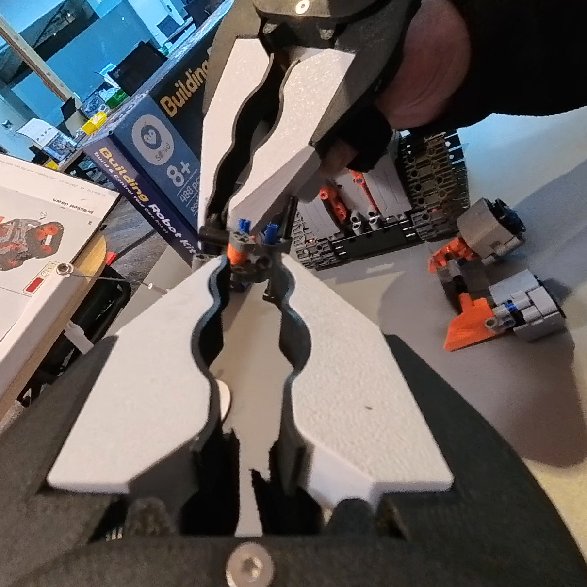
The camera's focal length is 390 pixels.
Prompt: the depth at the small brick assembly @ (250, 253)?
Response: 14.8 cm

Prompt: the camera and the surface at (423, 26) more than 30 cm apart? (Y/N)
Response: N

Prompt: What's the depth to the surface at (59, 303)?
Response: 29.7 cm

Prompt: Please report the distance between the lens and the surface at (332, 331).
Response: 9.7 cm

